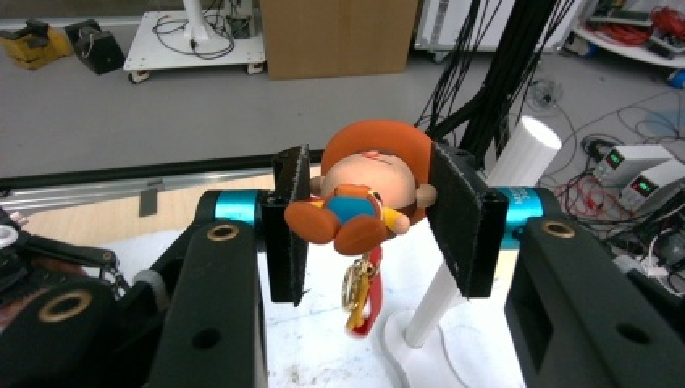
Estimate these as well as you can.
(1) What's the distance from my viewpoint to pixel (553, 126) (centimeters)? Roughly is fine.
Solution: Around 174 centimeters.
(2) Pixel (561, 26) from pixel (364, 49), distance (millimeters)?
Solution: approx 1149 millimeters
